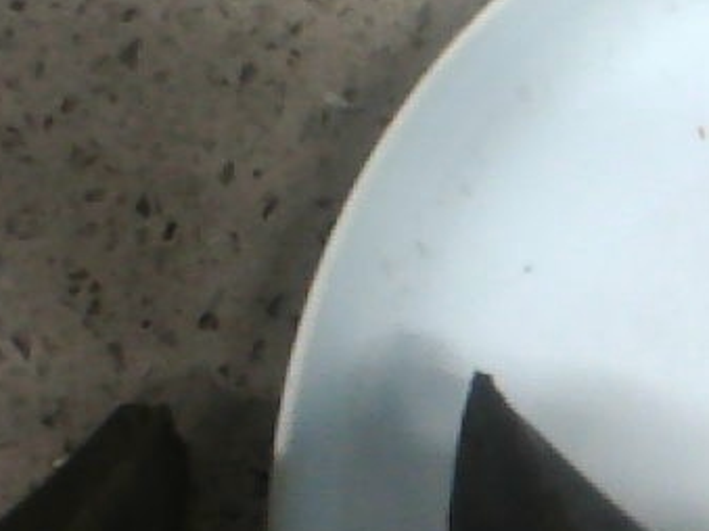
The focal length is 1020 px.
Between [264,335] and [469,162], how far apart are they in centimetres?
3.6

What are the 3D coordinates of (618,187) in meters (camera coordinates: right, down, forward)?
(0.038, -0.011, 0.148)

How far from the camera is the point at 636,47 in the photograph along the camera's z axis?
0.143 m

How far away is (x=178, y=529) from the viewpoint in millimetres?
128

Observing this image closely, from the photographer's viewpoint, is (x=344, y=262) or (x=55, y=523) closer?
(x=55, y=523)

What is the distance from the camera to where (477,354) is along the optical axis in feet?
0.459

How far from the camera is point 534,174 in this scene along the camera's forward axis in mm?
141

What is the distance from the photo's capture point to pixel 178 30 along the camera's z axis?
0.143m

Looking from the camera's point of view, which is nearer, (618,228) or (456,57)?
(456,57)

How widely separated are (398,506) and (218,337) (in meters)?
0.032

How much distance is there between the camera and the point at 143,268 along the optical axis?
13.7 cm

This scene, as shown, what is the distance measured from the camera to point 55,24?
0.141 m

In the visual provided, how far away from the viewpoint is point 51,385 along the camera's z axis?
5.23 inches

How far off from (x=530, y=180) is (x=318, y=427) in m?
0.046

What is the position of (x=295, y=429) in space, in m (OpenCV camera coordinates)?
(-0.007, 0.019, 0.118)

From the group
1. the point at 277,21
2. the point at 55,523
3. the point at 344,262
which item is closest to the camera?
the point at 55,523

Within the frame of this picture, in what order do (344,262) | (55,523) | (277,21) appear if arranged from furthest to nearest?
1. (277,21)
2. (344,262)
3. (55,523)

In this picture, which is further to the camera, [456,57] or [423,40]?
[423,40]

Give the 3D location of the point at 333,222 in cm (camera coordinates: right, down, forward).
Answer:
(-0.3, -0.6, 14.3)

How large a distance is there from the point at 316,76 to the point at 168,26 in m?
0.022

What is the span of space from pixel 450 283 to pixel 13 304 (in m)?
0.058

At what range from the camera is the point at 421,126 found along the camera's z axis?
0.126 metres
